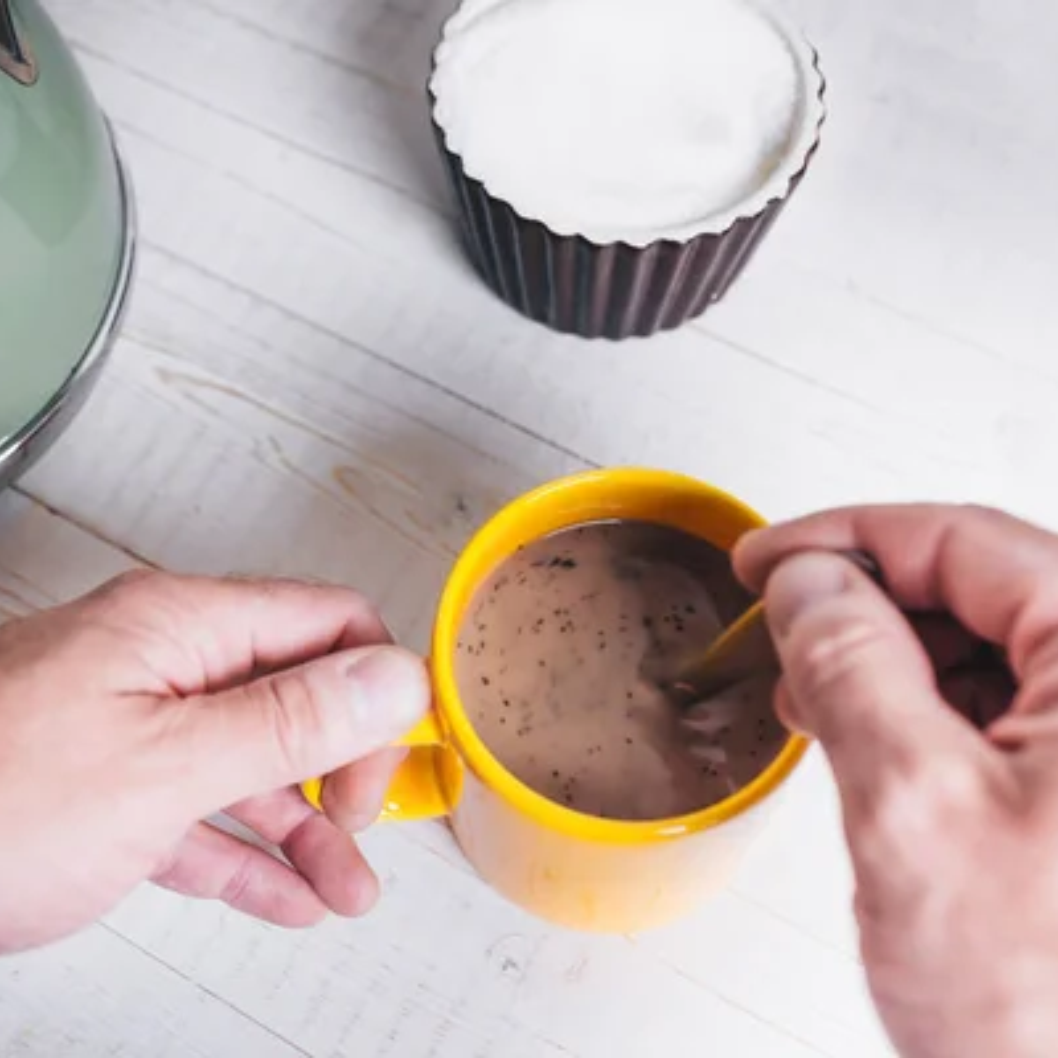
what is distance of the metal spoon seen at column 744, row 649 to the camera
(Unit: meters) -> approx. 0.478 meters
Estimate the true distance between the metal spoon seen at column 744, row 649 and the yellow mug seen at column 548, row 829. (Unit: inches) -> approx. 2.2 inches
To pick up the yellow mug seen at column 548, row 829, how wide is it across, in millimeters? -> approx. 93 millimeters
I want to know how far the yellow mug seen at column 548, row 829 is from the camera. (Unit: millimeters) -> approx. 458 millimeters
